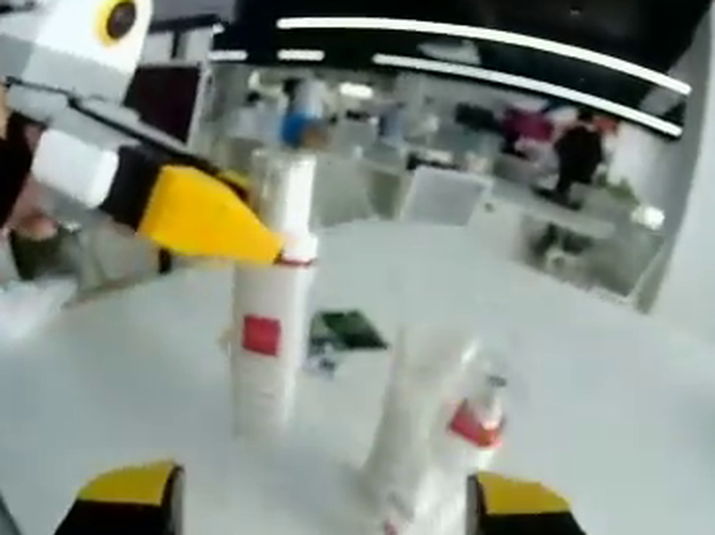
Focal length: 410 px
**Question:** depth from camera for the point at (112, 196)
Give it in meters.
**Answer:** about 0.13 meters

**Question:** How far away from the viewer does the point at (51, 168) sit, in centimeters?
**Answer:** about 12 centimeters

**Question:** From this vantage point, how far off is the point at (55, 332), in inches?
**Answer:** about 17 inches

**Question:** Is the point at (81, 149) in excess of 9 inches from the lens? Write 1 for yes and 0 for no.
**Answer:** 0

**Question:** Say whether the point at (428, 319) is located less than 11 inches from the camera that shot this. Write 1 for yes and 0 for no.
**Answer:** 0

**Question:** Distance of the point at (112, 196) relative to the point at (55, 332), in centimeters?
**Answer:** about 46 centimeters

